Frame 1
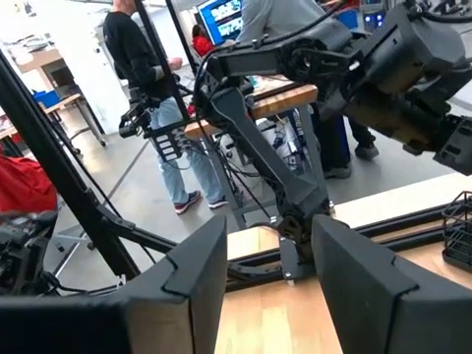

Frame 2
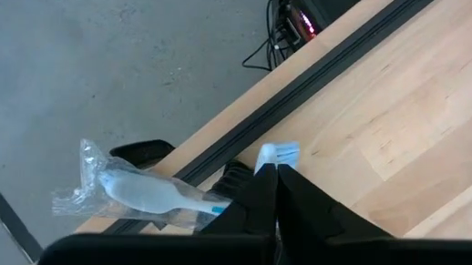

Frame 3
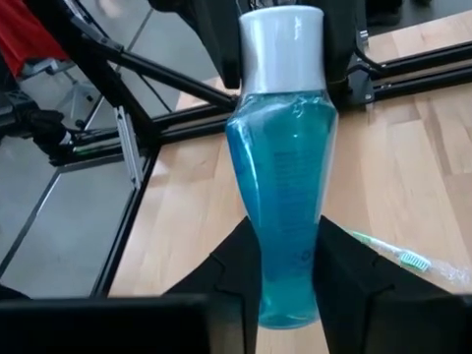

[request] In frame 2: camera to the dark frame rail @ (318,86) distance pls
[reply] About 244 mm.
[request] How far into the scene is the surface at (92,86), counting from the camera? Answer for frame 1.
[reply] About 5367 mm.
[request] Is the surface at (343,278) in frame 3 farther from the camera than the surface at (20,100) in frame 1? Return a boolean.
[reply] False
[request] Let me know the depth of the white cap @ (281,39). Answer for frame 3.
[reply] About 78 mm.
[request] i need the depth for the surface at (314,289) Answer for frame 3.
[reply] About 93 mm.
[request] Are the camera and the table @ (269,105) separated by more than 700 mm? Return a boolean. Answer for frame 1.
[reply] True
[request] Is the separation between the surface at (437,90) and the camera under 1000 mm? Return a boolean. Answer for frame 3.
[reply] True
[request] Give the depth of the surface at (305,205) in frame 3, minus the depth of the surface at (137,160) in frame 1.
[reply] -4175 mm.
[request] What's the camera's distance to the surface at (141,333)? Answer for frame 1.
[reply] About 37 mm.
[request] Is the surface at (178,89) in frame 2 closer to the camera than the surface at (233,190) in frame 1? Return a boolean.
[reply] True
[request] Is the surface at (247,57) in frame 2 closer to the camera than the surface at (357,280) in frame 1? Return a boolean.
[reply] False
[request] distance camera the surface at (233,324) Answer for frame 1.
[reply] About 577 mm.
